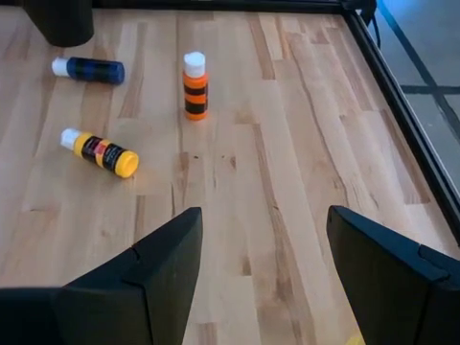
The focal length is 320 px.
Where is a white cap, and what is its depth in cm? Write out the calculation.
Position in the image: (194, 58)
Opposite edges: (194, 52), (194, 77)
Span in the image = 77 - 52 = 25 px
Actual span ≈ 3.1 cm
Depth = focal length * actual span / span in the image = 320 * 3.1 / 25 = 39.7 cm
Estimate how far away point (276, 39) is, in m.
0.598
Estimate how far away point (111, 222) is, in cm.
37.0
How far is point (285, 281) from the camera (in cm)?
35.5
